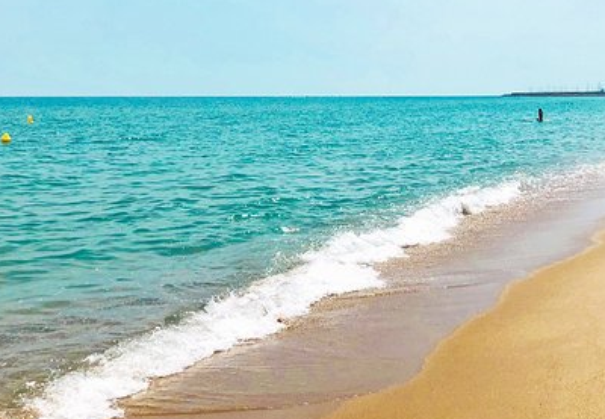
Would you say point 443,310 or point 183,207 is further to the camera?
point 183,207

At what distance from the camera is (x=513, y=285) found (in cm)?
995

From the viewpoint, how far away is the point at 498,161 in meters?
29.7

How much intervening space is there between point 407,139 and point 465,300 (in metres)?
37.3

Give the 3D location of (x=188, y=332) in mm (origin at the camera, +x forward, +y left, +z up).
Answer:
(8334, 1282, -1389)

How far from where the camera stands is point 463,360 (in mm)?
7112

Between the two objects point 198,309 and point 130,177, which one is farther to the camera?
point 130,177

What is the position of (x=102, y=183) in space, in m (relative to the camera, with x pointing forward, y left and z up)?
(22.86, 6.21, 0.83)

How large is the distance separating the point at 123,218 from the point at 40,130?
171 feet

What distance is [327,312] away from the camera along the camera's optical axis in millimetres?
9182

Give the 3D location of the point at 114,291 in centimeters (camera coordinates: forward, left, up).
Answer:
(1023, 259, -112)

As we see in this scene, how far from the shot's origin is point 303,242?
13266mm

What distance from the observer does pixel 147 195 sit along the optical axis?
19809mm

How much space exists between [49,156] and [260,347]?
96.2ft

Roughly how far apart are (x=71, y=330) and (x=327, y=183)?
1437cm

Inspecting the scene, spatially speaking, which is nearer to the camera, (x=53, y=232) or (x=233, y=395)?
(x=233, y=395)

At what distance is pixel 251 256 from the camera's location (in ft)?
40.3

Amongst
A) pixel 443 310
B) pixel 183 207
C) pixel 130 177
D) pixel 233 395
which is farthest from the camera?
pixel 130 177

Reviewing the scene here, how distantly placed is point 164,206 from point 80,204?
2.18 m

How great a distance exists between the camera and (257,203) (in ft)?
59.4

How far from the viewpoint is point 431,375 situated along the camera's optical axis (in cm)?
681

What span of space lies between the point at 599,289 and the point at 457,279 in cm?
220

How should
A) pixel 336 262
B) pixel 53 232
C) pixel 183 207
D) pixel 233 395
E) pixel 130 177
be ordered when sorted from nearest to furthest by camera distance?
pixel 233 395 → pixel 336 262 → pixel 53 232 → pixel 183 207 → pixel 130 177
